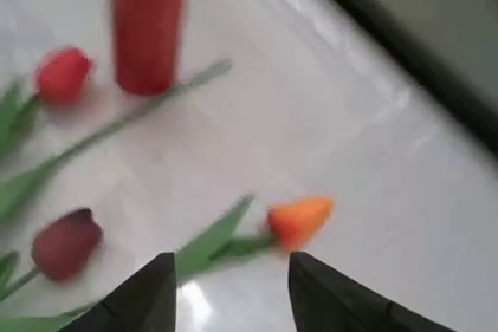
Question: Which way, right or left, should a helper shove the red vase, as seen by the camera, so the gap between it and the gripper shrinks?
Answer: right

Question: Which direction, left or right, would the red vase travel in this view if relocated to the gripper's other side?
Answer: right

